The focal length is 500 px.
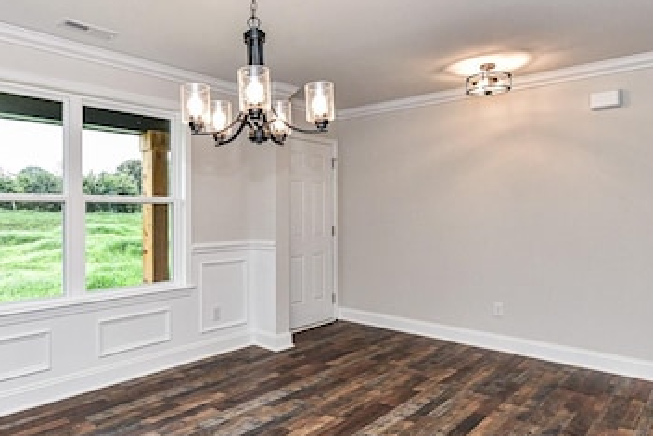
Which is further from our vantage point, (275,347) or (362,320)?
(362,320)

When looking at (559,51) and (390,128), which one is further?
(390,128)

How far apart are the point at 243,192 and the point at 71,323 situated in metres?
1.95

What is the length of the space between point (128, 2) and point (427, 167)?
10.9 feet

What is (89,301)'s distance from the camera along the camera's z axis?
3462mm

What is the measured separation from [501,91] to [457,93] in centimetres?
67

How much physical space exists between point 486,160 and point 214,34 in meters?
2.79

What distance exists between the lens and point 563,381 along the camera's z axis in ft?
13.3

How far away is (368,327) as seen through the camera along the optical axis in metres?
5.55

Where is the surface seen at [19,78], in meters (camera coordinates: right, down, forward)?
(-2.01, -0.91, 3.03)

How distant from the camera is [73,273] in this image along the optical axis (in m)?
3.40

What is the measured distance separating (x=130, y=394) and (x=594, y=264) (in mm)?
3732

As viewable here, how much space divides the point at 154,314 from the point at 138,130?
58.6 inches

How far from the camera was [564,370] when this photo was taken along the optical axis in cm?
432

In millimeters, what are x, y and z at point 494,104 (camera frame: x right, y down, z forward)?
(1479, -1030, 4791)

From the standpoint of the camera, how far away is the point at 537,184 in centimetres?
460

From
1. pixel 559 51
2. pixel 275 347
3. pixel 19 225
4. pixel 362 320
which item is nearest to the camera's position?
pixel 19 225

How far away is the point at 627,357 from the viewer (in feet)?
14.0

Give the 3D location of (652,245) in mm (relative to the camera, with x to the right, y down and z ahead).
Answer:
(2402, 204, 4160)

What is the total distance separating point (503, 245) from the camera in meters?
4.79

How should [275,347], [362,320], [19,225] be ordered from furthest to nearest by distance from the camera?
[362,320], [275,347], [19,225]

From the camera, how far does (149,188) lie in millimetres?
3993

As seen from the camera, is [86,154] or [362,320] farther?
[362,320]
